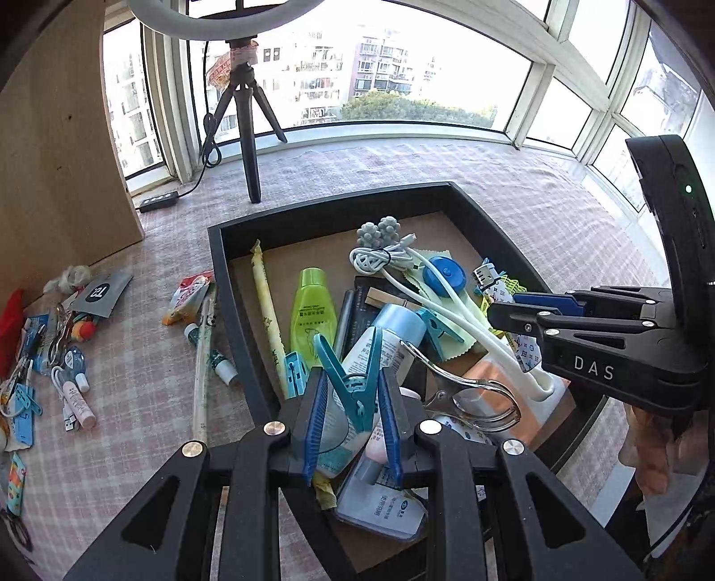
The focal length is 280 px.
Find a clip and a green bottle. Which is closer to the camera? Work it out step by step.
Clip: at (296, 372), depth: about 19.6 cm
Green bottle: at (313, 311), depth: about 23.3 cm
Comparison: 19.6 < 23.3
Answer: clip
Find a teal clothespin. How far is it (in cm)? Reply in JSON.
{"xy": [356, 392], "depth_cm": 11.8}
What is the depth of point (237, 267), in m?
0.271
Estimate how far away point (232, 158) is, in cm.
38.4
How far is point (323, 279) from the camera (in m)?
0.249
